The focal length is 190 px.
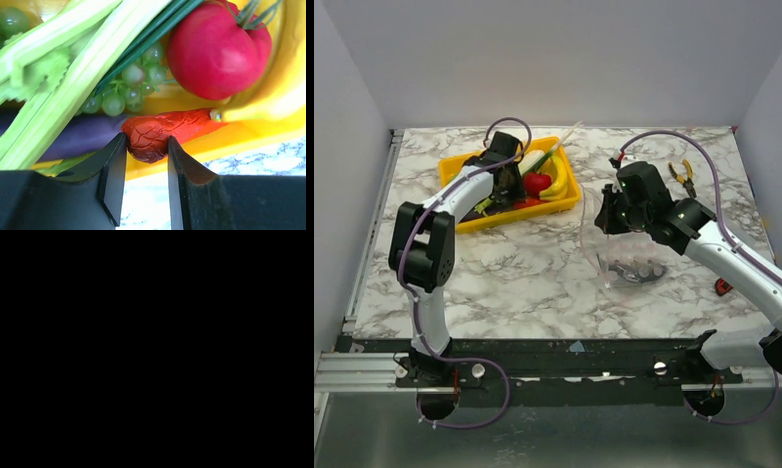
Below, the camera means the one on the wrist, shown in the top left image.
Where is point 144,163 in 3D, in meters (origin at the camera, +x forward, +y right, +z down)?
(0.163, -0.008, 0.040)

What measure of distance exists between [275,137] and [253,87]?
0.067 meters

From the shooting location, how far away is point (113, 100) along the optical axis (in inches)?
5.98

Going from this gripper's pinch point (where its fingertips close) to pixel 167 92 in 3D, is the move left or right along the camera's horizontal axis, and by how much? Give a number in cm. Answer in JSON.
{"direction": "right", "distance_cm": 2.1}

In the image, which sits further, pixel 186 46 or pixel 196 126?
pixel 196 126

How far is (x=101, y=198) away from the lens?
0.244 feet

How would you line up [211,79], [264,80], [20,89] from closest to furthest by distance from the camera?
[20,89], [211,79], [264,80]

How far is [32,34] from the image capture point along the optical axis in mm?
101

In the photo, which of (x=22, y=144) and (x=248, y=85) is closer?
(x=22, y=144)

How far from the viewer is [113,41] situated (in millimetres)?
113

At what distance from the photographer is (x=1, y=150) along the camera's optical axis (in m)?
0.113

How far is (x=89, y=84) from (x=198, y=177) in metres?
0.087

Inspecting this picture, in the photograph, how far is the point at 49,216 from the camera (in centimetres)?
4.5

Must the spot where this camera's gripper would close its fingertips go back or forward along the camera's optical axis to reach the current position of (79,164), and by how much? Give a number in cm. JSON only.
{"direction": "back", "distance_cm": 6.2}

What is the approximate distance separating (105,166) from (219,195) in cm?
5.9

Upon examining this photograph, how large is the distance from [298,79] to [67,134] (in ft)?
0.609

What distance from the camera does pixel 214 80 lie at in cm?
13.0

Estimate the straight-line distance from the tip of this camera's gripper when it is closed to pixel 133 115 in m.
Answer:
0.044

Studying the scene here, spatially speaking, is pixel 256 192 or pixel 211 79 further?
pixel 211 79

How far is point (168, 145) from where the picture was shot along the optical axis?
0.419ft

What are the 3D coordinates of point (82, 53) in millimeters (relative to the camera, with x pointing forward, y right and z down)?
(112, -43, -38)

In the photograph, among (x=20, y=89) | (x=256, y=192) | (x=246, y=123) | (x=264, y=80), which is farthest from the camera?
(x=246, y=123)

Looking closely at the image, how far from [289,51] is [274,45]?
11 mm

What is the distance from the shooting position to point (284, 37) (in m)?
0.141

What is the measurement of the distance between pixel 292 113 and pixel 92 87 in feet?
0.518

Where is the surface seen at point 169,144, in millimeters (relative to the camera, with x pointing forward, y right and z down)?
(122, 10, 18)

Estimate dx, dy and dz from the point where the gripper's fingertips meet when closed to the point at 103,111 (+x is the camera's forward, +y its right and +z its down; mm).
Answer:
(22, -40, -24)
